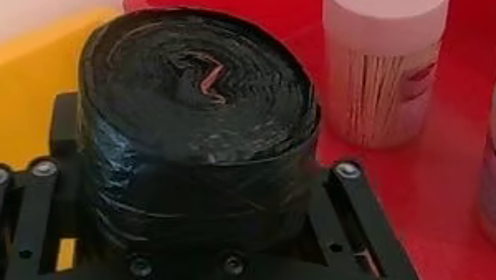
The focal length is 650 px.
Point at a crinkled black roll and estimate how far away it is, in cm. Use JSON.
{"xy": [200, 113], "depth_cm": 12.7}
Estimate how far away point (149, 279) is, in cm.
11.8
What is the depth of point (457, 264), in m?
0.273
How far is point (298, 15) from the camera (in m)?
0.409
